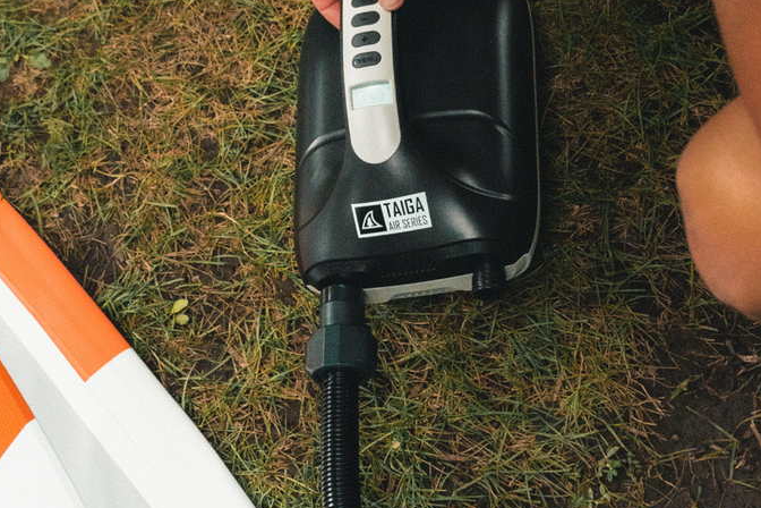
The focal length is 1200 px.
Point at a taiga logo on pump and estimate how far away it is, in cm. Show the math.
Pixel: (393, 216)
Edges: (353, 220), (428, 210)
Size in pixels = √((428 − 353)² + (220 − 210)²) = 76 px
Real size ≈ 5.6 cm
Depth = focal length × real size ÷ size in pixels = 1200 × 5.6 ÷ 76 = 88.4 cm
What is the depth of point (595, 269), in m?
0.99
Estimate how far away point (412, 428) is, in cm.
100.0
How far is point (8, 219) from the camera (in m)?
1.08
